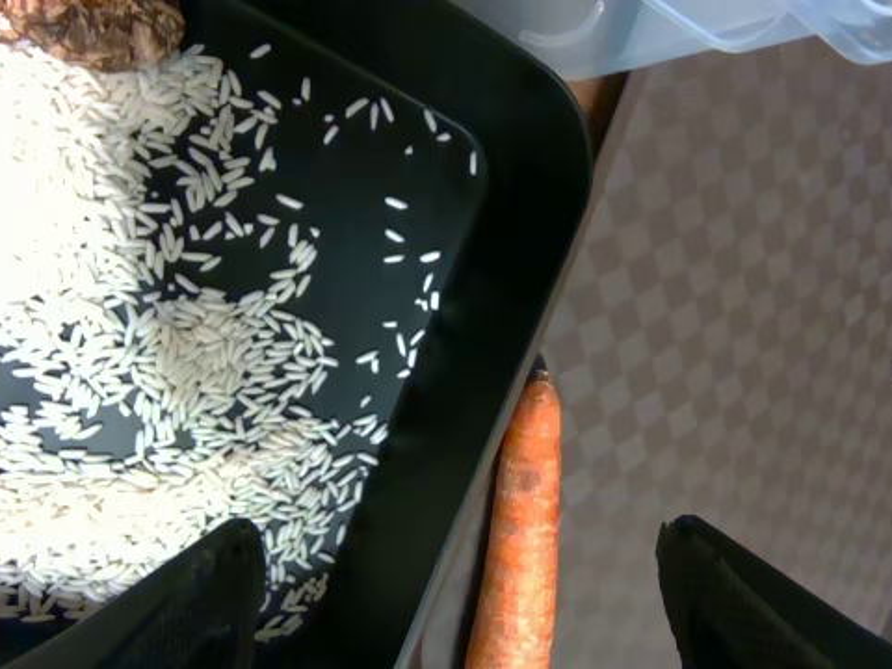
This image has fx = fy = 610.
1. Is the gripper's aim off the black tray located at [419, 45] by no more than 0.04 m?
no
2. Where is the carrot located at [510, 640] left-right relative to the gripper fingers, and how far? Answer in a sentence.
Measured sideways from the fingers, the position of the carrot is 0.015 m to the right.
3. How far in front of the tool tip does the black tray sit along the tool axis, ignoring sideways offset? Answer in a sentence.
Along the tool axis, the black tray sits beyond the tool tip by 0.089 m.
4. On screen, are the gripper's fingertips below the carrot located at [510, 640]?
No.
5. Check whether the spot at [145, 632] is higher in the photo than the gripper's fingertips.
No.
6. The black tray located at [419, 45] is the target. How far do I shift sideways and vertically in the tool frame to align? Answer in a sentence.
The in-plane displacement from the gripper axis to the black tray located at [419, 45] amounts to 0.010 m to the left and 0.071 m up.
